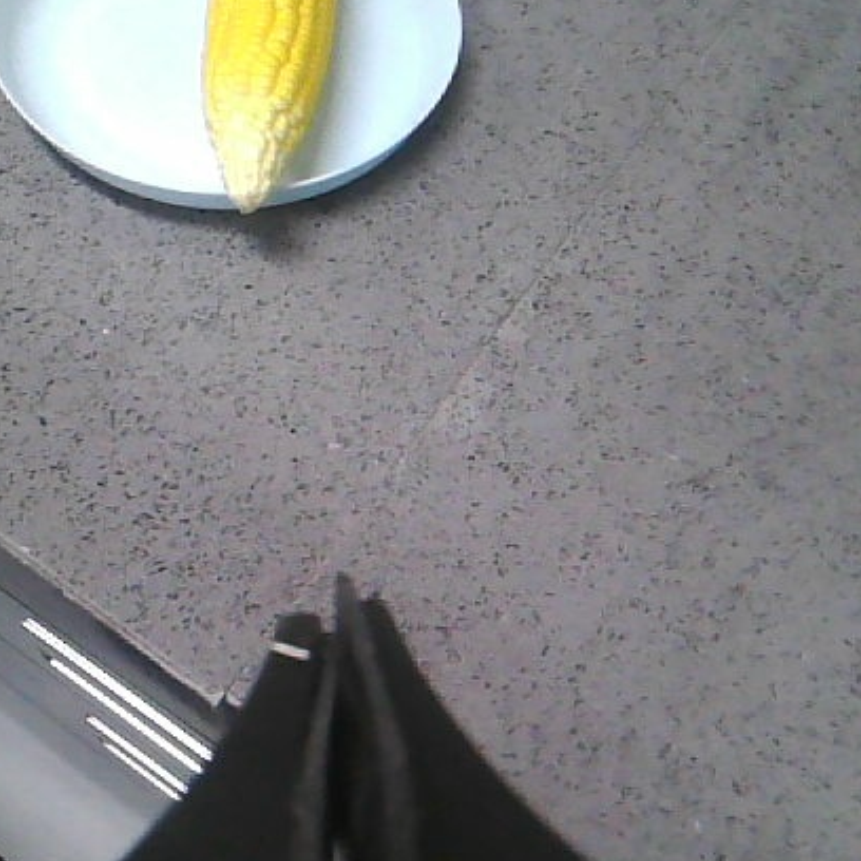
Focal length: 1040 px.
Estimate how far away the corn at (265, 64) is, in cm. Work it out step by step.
Actual size ≈ 4.3 cm
Edges: (206, 59), (325, 71)
Apparent size = √((325 − 206)² + (71 − 59)²) = 120 px
Depth = focal length × actual size ÷ apparent size = 1040 × 4.3 ÷ 120 = 37.3 cm
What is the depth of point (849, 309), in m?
0.376
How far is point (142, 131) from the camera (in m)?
0.392
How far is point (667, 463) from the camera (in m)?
0.342
